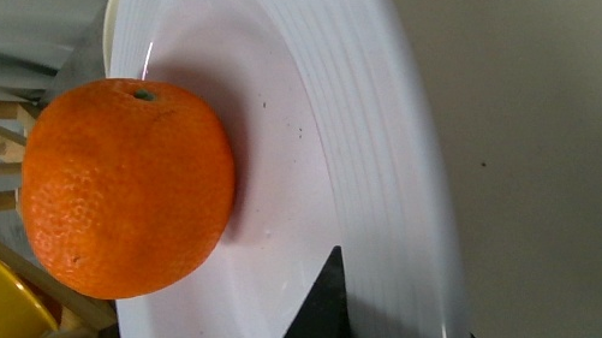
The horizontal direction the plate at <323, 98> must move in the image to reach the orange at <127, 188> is left.
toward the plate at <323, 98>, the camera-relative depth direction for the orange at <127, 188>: closer
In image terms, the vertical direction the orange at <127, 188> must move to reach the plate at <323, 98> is up.
